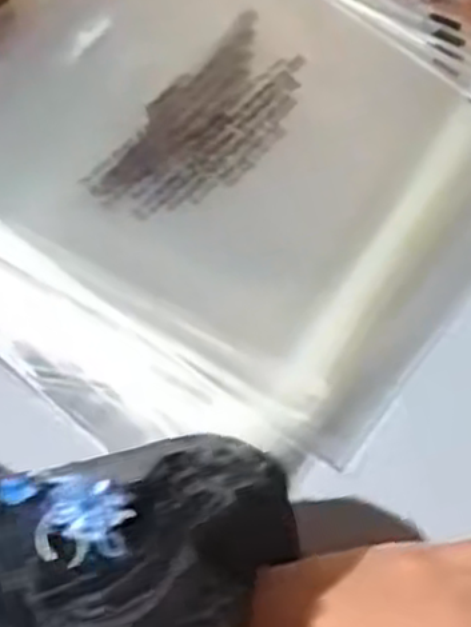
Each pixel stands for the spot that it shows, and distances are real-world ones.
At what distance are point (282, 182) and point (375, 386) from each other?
100 mm

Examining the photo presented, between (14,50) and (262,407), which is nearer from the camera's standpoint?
(262,407)

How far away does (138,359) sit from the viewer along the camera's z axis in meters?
0.396

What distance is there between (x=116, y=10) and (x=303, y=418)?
22.6 cm

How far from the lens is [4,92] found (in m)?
0.459

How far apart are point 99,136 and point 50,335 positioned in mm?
96

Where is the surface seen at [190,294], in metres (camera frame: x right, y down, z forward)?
(-0.019, -0.008, 0.404)

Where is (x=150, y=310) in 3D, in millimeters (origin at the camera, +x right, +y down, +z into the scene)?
(-35, -1, 404)

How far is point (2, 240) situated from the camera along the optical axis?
0.421m

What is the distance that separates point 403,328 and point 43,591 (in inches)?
7.96

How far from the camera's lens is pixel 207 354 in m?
0.388

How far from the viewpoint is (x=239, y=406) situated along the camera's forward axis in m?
0.379

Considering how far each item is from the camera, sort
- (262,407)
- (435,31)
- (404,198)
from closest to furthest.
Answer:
(262,407)
(404,198)
(435,31)

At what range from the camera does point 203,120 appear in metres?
0.446

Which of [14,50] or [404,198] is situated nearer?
[404,198]

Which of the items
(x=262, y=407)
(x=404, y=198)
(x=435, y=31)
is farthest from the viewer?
(x=435, y=31)

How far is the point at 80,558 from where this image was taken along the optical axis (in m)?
0.262

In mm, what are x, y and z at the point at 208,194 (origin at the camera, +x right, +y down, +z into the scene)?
(-12, -52, 425)

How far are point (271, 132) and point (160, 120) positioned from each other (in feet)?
0.169

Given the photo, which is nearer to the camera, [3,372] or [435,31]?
[3,372]

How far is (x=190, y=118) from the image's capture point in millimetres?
446

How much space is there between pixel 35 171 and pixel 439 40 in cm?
20.1

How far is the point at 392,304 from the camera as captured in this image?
15.92 inches
